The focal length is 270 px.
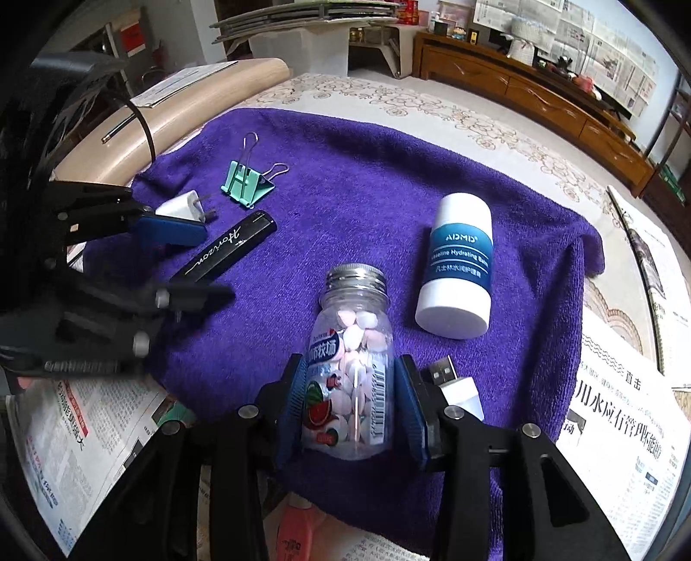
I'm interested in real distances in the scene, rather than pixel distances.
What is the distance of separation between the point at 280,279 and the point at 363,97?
11.55 inches

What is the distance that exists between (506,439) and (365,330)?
0.213ft

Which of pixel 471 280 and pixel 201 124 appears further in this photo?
pixel 201 124

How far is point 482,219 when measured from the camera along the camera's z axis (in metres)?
0.125

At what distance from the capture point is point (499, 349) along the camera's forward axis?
0.127 meters

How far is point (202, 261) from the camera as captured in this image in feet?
0.478

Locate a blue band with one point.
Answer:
(458, 263)

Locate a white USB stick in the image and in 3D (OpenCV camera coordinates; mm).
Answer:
(454,384), at (43, 37, 100)

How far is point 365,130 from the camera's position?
0.175 meters

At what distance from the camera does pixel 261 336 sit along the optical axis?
5.29 inches

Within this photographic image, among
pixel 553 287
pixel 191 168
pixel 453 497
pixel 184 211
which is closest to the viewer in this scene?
pixel 453 497

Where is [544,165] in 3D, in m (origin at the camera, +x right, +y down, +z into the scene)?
(0.225, -0.150, 0.221)

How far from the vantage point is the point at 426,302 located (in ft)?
0.370

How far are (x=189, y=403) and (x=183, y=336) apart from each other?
4.0 cm

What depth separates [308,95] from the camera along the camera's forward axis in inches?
11.67

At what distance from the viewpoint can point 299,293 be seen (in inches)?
5.72

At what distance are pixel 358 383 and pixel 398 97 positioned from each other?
365 millimetres

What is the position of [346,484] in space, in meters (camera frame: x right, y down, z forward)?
(-0.002, 0.084, 0.096)

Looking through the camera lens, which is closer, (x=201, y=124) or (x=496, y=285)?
(x=496, y=285)
